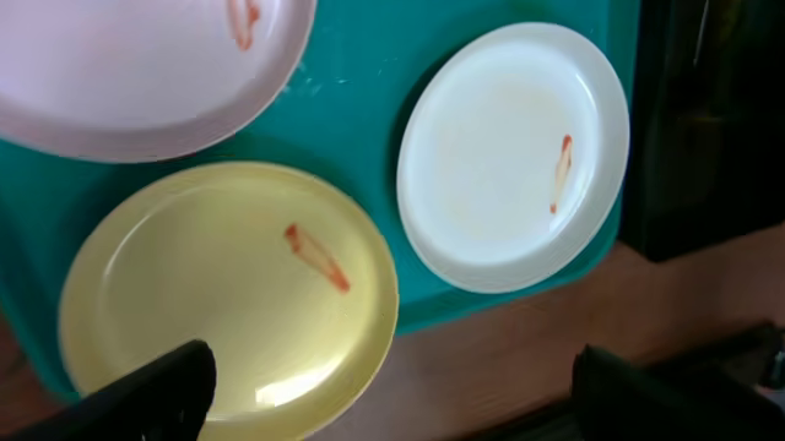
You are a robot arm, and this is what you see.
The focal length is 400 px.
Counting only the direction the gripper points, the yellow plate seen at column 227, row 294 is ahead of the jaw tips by 14.0 cm.
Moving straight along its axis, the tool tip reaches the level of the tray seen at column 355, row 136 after 19.0 cm.
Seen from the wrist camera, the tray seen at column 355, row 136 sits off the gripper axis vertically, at 0.7 cm up.
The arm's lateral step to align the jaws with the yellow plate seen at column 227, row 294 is 10.9 cm to the left.
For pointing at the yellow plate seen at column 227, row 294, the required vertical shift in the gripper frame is down.
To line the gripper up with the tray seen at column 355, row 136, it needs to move 2.6 cm to the left.
